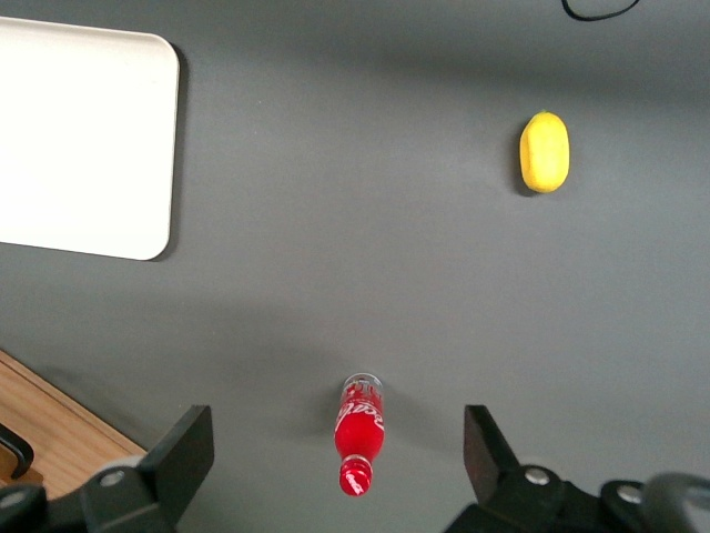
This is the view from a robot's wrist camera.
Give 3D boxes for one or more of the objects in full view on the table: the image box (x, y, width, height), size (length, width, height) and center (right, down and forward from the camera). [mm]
red coca-cola bottle: [334, 373, 51, 123], [48, 44, 179], [6, 165, 456] mm

